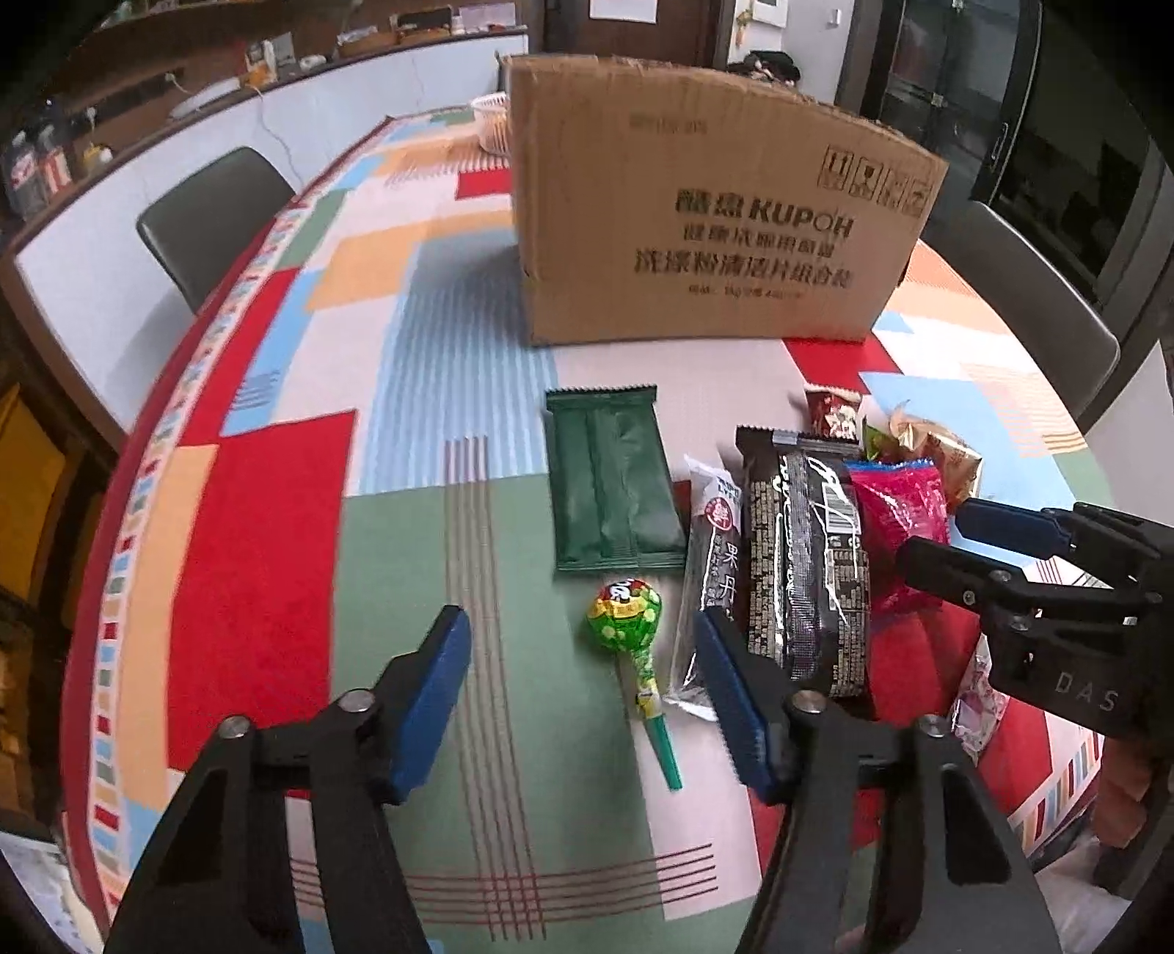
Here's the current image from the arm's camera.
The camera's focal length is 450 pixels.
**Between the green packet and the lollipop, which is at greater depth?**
The more distant is the green packet.

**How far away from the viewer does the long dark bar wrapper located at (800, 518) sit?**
Close to 166 millimetres.

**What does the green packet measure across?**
49 millimetres, roughly.

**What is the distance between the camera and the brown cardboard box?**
About 167 millimetres from the camera.

